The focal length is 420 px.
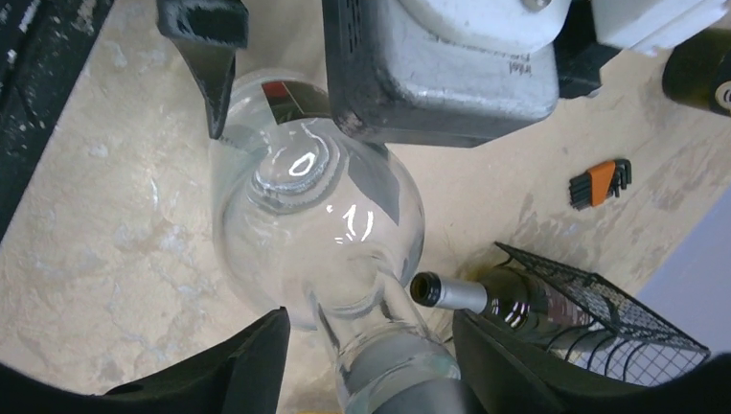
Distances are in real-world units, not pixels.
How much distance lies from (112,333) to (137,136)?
0.155 m

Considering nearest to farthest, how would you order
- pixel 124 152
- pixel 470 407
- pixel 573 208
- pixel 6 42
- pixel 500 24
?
pixel 500 24 < pixel 470 407 < pixel 6 42 < pixel 124 152 < pixel 573 208

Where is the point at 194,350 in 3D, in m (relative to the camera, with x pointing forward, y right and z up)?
(0.347, -0.143, -0.119)

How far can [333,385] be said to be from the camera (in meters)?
0.434

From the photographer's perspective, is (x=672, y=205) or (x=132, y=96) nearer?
(x=132, y=96)

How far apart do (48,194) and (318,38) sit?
192 mm

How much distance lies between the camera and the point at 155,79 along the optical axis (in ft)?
0.819

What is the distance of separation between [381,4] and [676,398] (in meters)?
0.074

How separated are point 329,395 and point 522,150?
1.040 feet

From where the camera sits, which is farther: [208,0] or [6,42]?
[6,42]

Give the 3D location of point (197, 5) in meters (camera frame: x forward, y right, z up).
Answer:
(0.106, -0.042, 0.051)

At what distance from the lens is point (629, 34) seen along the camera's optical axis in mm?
81

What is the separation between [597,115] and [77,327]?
0.481 meters

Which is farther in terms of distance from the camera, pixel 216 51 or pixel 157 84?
pixel 157 84

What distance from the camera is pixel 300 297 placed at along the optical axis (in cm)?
16.3

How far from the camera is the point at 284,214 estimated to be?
156mm

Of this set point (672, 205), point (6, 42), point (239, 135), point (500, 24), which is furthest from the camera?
point (672, 205)

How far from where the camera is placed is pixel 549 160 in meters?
0.404

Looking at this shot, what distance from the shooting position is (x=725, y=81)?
0.359m

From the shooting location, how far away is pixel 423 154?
346 mm

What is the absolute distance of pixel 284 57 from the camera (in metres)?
0.271

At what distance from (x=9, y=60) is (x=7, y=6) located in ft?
0.087

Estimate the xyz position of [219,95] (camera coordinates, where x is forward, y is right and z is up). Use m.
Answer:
(0.171, -0.059, 0.046)
